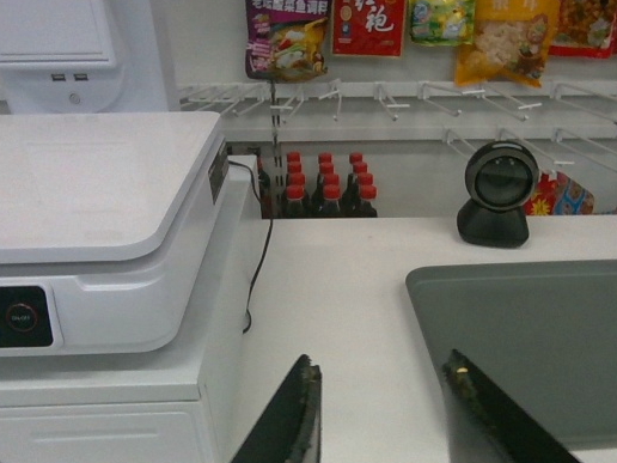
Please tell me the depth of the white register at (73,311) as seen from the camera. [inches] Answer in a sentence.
The white register at (73,311) has a depth from the camera of 10.7 in.

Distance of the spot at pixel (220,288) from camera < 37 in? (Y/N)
Y

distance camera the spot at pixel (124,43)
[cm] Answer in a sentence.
The distance between the lens and the spot at pixel (124,43) is 55.6 cm.

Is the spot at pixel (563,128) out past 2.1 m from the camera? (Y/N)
N

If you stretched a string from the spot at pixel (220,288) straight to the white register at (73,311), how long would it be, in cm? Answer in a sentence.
As the crow flies, the spot at pixel (220,288) to the white register at (73,311) is 12.3 cm.

